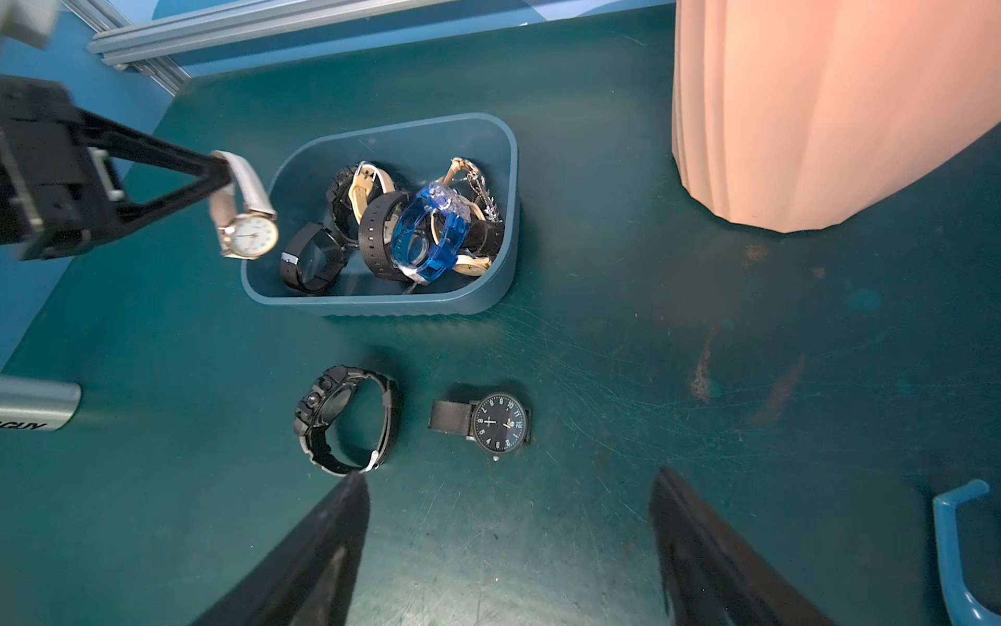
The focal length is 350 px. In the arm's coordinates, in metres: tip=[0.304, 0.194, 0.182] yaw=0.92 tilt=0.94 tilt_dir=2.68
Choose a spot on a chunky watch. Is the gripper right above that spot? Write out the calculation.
Chunky watch: at (495, 420)
Spot straight below the gripper: (560, 489)
Gap right in the picture ~ -0.042 m
Gap up in the picture ~ 0.041 m
Picture right, in the arm's axes = (cos(yaw), sin(yaw)) = (cos(0.92), sin(0.92)) = (0.606, 0.796)
Picture up, in the arm's axes = (-sin(yaw), cos(yaw)) = (-0.796, 0.606)
Move = gap right * picture right + gap up * picture up = -0.042 * (0.606, 0.796) + 0.041 * (-0.796, 0.606) = (-0.058, -0.009) m
New position = tip + move = (0.304, 0.194) + (-0.058, -0.009) = (0.246, 0.185) m
Length of the move = sqrt((-0.058)**2 + (-0.009)**2) = 0.059 m
Lined up (within 0.02 m)? 0.059 >= 0.02, so no
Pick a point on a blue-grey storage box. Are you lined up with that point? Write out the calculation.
Blue-grey storage box: at (412, 148)
Spot straight below the gripper: (560, 489)
Gap right in the picture ~ -0.118 m
Gap up in the picture ~ 0.270 m
Picture right, in the arm's axes = (cos(yaw), sin(yaw)) = (cos(0.92), sin(0.92)) = (0.606, 0.796)
Picture up, in the arm's axes = (-sin(yaw), cos(yaw)) = (-0.796, 0.606)
Move = gap right * picture right + gap up * picture up = -0.118 * (0.606, 0.796) + 0.270 * (-0.796, 0.606) = (-0.286, 0.070) m
New position = tip + move = (0.304, 0.194) + (-0.286, 0.070) = (0.018, 0.264) m
Length of the move = sqrt((-0.286)**2 + 0.070**2) = 0.294 m
Lined up (within 0.02 m)? 0.294 >= 0.02, so no
